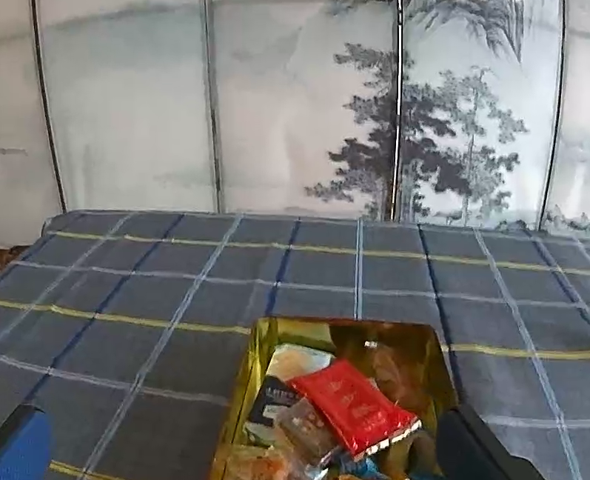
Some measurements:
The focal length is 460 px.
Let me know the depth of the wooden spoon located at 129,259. No wooden spoon in this image
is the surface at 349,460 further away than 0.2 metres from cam Yes
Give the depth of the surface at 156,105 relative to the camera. Approx. 1.170 metres
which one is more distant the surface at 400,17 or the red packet The surface at 400,17
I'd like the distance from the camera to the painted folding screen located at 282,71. Approx. 1.114 metres
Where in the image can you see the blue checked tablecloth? 100,353
